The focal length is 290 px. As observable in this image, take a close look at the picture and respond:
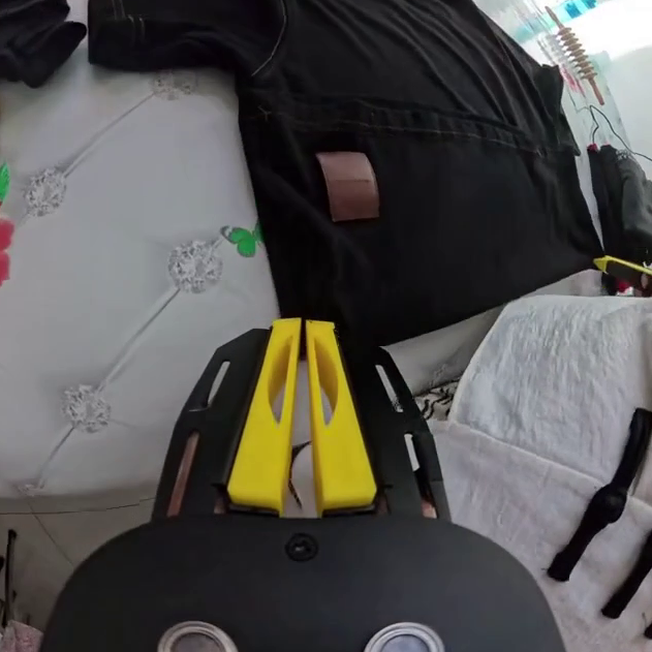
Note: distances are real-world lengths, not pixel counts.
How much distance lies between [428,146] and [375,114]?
55 mm

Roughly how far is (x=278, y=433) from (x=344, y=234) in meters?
0.153

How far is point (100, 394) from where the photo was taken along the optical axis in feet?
0.456

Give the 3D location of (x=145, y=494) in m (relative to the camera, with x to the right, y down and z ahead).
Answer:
(-0.122, 0.117, 0.155)

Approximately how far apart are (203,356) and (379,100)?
238 millimetres

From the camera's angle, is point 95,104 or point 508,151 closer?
point 95,104

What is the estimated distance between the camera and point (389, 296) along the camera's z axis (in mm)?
214

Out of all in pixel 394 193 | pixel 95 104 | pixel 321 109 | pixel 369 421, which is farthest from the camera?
pixel 394 193

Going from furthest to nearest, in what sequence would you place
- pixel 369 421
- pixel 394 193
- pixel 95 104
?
pixel 394 193, pixel 95 104, pixel 369 421

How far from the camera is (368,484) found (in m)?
0.064

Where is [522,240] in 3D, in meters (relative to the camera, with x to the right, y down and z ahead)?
(0.225, -0.096, 0.280)

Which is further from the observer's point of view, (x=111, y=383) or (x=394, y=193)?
(x=394, y=193)

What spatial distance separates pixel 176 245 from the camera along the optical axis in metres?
0.152

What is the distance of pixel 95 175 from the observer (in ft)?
0.409

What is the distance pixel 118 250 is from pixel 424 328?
228mm

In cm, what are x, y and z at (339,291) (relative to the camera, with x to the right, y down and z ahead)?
(0.9, -2.3, 19.6)

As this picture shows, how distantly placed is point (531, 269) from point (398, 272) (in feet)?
0.674

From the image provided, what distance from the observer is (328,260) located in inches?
7.43

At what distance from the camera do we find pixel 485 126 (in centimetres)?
24.5

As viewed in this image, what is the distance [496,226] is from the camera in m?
0.259

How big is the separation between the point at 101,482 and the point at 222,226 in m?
0.189

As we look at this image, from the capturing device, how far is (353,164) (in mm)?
187

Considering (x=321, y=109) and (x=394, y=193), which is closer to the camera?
(x=321, y=109)
